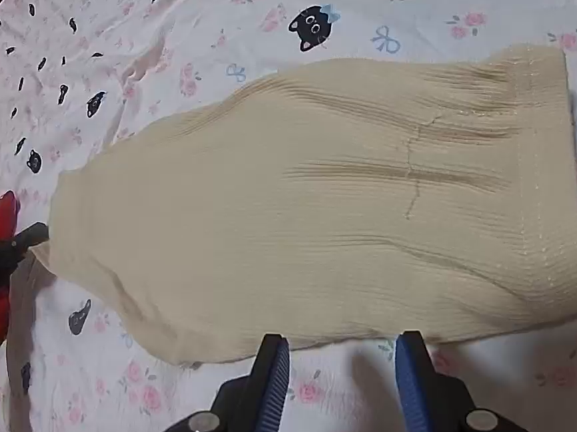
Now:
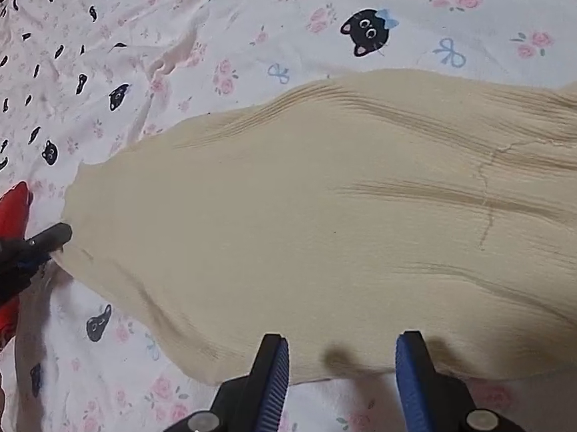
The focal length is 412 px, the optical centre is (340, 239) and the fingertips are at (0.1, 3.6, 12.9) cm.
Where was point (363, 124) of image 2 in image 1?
[305, 112]
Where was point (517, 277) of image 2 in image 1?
[443, 243]
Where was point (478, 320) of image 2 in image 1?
[411, 286]
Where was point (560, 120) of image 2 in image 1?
[481, 91]
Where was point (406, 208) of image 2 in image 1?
[342, 185]
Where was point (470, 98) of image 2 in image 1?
[399, 78]
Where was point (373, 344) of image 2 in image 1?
[318, 314]
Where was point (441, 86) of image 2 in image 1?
[374, 70]
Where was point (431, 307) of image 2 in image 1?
[369, 276]
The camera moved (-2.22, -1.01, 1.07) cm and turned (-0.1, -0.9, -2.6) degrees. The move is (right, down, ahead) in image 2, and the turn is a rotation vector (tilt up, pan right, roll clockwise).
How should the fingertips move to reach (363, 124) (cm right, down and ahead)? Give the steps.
In image 1: (305, 112)
Lens distortion: small
Corrected for the turn = (305, 112) rotated by (0.1, 0.9, 2.6) degrees = (317, 110)
Parallax in x = 317 - 363 = -46 px
Pixels from centre = 317 - 340 = -23 px
Depth = (focal length * move right - pixels from centre * move ahead) / parallax = (412 * (-2.22) - (-23) * 1.07) / (-46) = (-914.64 - (-24.61)) / (-46) = -890.03 / (-46) = 19.3 cm
Right of the camera = (x - centre x) * depth / focal length = (363 - 340) * 19.3 / 412 = 1.1 cm
Down from the camera = (y - centre y) * depth / focal length = (124 - 239) * 19.3 / 412 = -5.4 cm
Offset = (right, down, depth) - fingertips = (1.1, -5.4, 19.3) - (0.1, 3.6, 12.9) = (1.0, -9.0, 6.4) cm
Between the fingers? no
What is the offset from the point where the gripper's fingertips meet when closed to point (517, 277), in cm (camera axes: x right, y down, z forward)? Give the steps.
In image 1: (443, 243)
Lens distortion: too large to triangulate
Depth by eye ~ 12.7 cm
Right of the camera ~ 5.8 cm
Down from the camera ~ 1.3 cm
Offset = (right, down, depth) - fingertips = (5.8, 1.3, 12.7) - (0.1, 3.6, 12.9) = (5.7, -2.3, -0.2) cm
Between the fingers? no
